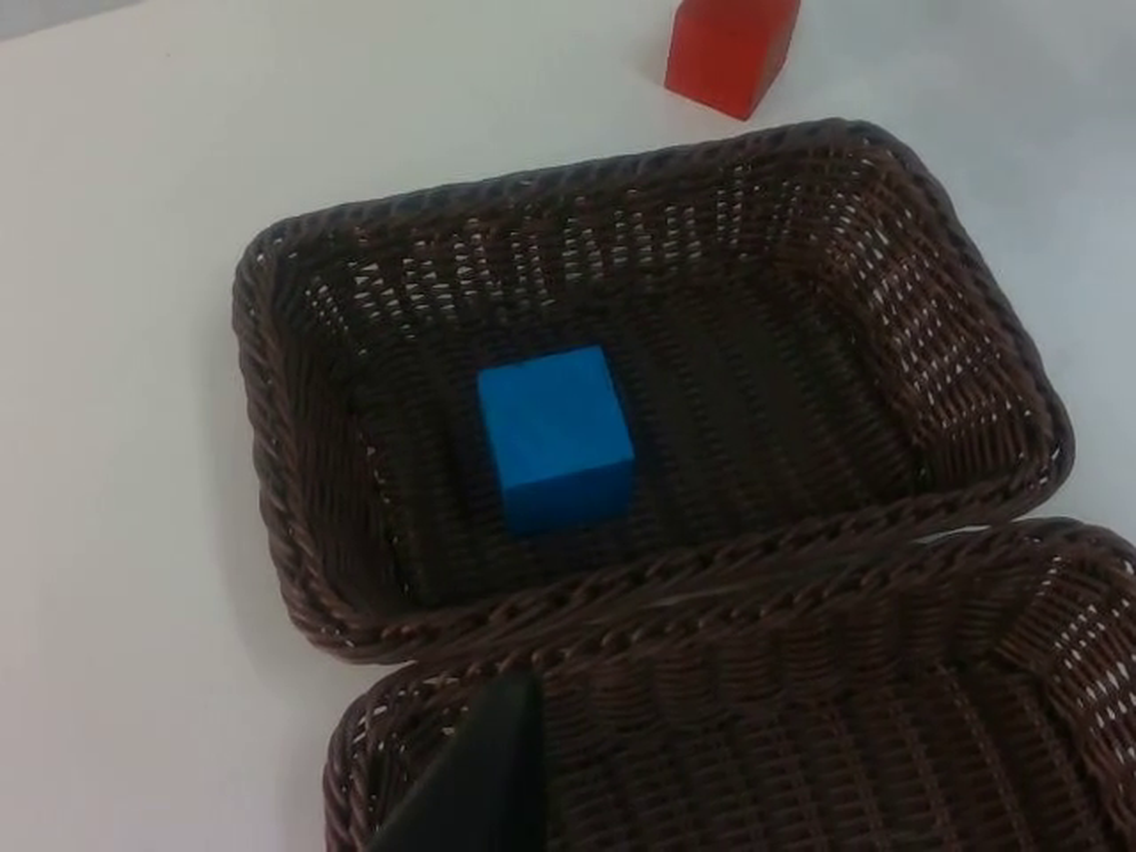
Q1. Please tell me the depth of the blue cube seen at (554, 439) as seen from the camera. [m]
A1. 0.394

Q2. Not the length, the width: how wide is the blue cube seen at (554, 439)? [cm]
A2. 5.1

